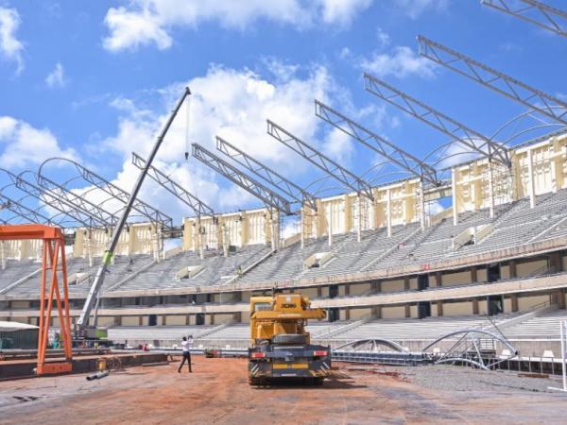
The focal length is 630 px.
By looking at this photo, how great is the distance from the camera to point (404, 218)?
197 ft

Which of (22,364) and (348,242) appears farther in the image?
(348,242)

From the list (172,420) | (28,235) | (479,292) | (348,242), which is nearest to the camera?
(172,420)

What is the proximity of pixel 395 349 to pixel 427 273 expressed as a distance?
9386 millimetres

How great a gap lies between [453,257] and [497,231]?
4688mm

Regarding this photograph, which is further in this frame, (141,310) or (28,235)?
(141,310)

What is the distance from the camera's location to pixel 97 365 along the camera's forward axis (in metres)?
31.8

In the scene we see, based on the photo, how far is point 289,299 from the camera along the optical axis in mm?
23953

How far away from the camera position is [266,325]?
24.2 metres

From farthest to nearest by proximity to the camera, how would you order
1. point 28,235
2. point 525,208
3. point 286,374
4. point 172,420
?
point 525,208, point 28,235, point 286,374, point 172,420

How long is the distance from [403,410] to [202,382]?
35.9ft

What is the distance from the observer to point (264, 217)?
241 ft

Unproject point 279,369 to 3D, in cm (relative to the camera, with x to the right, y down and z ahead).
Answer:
(-13, 500, 1995)

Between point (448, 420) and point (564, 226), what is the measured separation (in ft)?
93.2

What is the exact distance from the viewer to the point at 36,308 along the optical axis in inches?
2982

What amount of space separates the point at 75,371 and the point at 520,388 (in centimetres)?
2096

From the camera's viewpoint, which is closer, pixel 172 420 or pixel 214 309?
pixel 172 420

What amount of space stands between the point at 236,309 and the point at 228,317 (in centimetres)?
397

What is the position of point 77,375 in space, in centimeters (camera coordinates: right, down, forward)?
(-935, 742, 2861)

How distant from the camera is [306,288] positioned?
58559 mm

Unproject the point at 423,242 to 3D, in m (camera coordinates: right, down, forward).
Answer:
(11.47, 2.44, 51.36)

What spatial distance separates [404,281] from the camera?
160 ft

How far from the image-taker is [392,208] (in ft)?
201
